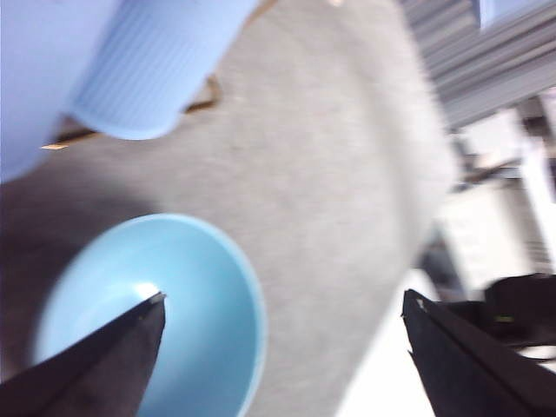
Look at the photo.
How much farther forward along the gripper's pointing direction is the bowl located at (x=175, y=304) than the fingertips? 103 mm in the pointing direction.
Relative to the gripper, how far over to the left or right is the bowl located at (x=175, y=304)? 69 mm left or so.
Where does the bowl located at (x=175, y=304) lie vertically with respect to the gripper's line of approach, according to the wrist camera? It's 70 mm down.
